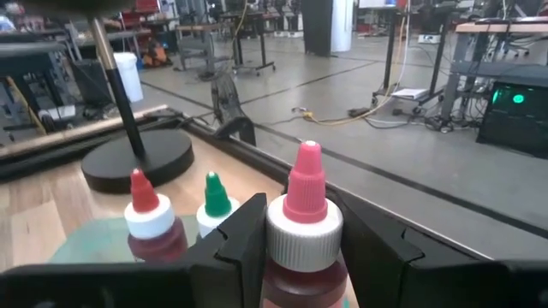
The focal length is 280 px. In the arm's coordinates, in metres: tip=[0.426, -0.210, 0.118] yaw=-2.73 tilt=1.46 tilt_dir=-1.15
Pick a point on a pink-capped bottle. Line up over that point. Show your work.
Pink-capped bottle: at (303, 224)
Spot straight below the gripper: below the image
Offset right in the image ≈ -0.002 m
Offset up in the image ≈ -0.019 m, after correcting for the viewing angle (in raw pixels, the point is above the landing spot)
Image right, in the arm's axes = (cos(yaw), sin(yaw)) = (cos(-2.73), sin(-2.73)) = (-0.916, -0.400)
Image up, in the arm's axes = (-sin(yaw), cos(yaw)) = (0.400, -0.916)
Move = offset right · image right + offset up · image up = -0.002 · (-0.916, -0.400) + (-0.019) · (0.400, -0.916) = (-0.006, 0.018) m
New position = tip + move = (0.426, -0.210) + (-0.006, 0.018) = (0.420, -0.192) m
Distance to move = √((-0.006)² + 0.018²) = 0.019 m
Lined up to begin with (within 0.02 m)? 0.019 < 0.02, so yes
